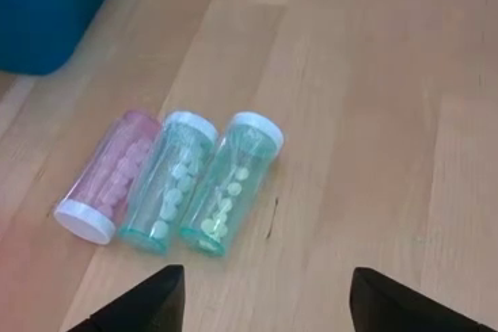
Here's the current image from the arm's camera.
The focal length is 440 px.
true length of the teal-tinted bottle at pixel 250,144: 7 centimeters.
